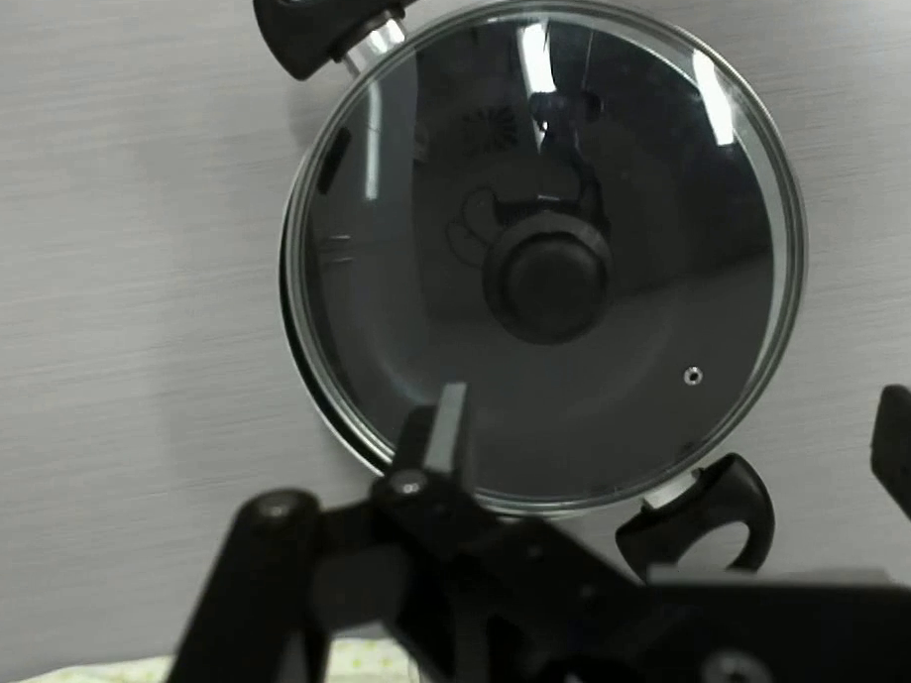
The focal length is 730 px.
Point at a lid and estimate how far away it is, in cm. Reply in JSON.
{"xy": [546, 220], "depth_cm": 30.7}
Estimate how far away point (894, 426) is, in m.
0.15
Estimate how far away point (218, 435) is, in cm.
43.8
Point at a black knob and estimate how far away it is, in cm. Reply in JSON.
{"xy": [546, 268], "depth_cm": 29.6}
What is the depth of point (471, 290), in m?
0.36
